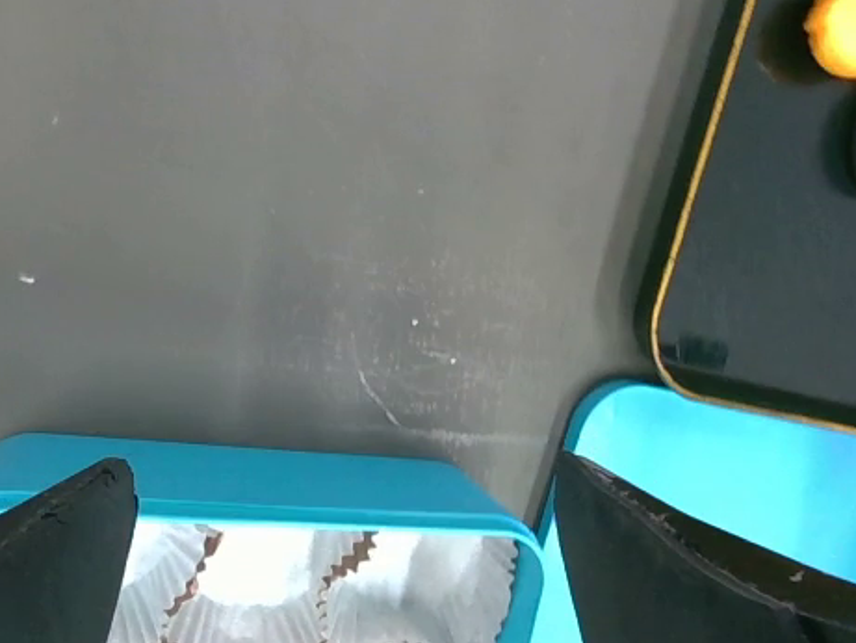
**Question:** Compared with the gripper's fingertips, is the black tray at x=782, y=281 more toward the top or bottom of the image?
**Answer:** top

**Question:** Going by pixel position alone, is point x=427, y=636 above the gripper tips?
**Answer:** no

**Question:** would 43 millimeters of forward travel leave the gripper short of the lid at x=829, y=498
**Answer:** yes

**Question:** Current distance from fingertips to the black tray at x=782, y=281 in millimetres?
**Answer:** approx. 236 millimeters

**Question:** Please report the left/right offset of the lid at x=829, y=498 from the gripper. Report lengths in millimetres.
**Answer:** 222 millimeters right

